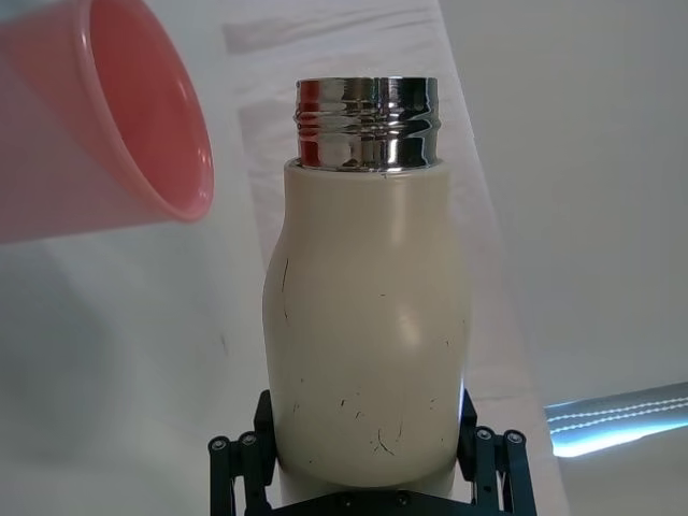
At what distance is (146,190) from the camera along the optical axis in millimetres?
105

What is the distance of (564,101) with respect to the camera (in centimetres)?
68.9

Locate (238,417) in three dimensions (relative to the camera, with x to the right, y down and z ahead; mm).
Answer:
(-89, 124, 341)

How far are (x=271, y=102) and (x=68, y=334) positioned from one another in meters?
0.501

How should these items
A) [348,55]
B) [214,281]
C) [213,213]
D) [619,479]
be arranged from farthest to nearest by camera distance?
[619,479], [348,55], [213,213], [214,281]

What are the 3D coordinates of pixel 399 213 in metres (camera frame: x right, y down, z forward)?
(0.014, -0.014, 0.113)

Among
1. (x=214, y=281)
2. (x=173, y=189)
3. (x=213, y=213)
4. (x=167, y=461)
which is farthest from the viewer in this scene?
(x=213, y=213)

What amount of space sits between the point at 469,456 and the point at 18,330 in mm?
171

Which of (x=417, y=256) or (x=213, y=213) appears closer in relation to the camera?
(x=417, y=256)

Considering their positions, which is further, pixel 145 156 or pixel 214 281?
pixel 214 281

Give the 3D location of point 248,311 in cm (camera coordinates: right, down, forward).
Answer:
(-10.0, 4.7, 42.9)

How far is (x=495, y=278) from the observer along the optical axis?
1.797 ft

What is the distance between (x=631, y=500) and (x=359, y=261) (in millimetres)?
885

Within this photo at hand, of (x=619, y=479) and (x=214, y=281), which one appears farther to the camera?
(x=619, y=479)

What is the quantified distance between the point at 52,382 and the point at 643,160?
836 mm

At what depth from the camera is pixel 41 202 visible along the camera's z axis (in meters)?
0.106

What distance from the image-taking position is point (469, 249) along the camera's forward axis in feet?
1.825

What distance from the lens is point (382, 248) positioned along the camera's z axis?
114mm

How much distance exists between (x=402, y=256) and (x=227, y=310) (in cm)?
28.3

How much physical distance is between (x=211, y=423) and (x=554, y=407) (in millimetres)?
656

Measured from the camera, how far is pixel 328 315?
0.118 metres

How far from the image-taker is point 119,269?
0.227 metres

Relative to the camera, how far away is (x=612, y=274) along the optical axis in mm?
732
